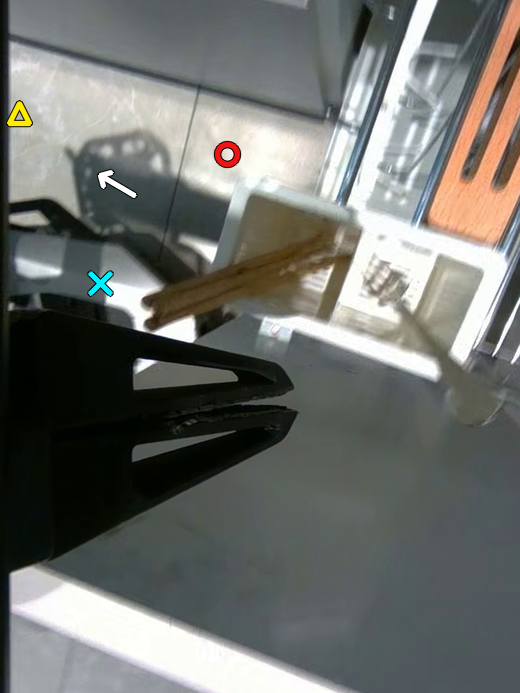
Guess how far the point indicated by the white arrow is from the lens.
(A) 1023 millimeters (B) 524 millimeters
(A) 1023 millimeters
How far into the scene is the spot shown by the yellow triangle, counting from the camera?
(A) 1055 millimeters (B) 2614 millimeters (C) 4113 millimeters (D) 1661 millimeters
(A) 1055 millimeters
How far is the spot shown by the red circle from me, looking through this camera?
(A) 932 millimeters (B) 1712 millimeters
(A) 932 millimeters
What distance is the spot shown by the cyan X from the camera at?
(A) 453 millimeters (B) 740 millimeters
(B) 740 millimeters
